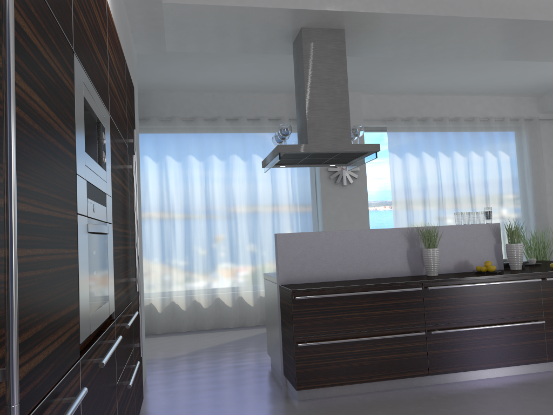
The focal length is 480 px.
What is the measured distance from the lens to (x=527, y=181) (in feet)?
26.4

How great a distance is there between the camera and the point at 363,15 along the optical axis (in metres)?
4.27

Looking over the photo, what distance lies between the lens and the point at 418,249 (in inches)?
175

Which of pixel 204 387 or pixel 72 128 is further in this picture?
pixel 204 387

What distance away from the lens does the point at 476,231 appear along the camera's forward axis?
4560 mm

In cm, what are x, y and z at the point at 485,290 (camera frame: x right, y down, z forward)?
(175, 70, 401)

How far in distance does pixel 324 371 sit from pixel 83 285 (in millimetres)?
2539

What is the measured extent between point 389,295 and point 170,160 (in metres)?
4.22

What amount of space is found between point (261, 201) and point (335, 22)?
3335mm

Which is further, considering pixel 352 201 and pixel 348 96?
pixel 352 201

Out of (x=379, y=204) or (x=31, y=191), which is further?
(x=379, y=204)

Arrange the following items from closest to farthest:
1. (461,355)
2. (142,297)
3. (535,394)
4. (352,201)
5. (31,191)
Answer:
(31,191) < (535,394) < (461,355) < (142,297) < (352,201)

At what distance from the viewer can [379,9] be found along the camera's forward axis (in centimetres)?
424

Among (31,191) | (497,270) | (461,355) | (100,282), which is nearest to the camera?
(31,191)

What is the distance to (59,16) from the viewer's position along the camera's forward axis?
1.41m

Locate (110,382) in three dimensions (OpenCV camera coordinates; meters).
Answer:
(-0.72, 0.76, 2.09)

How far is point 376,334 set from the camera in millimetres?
3803

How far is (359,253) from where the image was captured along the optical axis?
4.32 m

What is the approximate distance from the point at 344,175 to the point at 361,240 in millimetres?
3105

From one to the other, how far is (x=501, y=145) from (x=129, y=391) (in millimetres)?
7363

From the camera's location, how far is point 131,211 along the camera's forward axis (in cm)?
323

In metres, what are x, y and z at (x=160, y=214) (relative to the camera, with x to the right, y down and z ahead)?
(-1.66, 0.10, 6.85)

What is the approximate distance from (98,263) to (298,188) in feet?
18.3
